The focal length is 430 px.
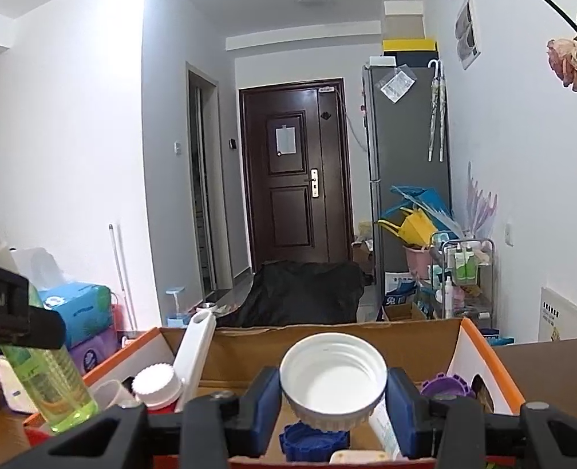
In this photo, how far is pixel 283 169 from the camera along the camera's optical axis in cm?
468.9

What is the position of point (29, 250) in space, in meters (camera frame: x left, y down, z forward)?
(0.304, 0.011, 0.432)

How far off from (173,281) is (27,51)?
2.250 metres

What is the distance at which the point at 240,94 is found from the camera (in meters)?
4.662

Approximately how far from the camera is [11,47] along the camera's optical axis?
2.741 metres

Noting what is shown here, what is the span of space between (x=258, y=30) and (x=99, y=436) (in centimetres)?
478.4

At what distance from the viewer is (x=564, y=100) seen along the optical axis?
1.013 m

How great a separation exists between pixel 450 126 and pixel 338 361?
281.8 cm

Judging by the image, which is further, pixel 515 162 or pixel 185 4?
pixel 185 4

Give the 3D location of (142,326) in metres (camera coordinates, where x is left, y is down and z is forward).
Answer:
(1.017, 0.606, 2.768)

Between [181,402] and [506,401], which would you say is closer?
[506,401]

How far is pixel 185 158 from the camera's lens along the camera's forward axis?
11.006 feet

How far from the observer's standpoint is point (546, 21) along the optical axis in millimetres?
1024

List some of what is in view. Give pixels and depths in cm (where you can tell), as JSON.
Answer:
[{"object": "cardboard box", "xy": [486, 354], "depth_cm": 29.7}, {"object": "blue cap", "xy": [312, 439]}, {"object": "purple cap", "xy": [441, 387]}, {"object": "white jar lid", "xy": [332, 378], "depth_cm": 14.2}]

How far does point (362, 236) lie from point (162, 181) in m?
2.312

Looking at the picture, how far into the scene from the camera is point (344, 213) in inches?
181.65

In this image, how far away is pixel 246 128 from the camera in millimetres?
4711

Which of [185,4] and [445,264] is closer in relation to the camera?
[445,264]
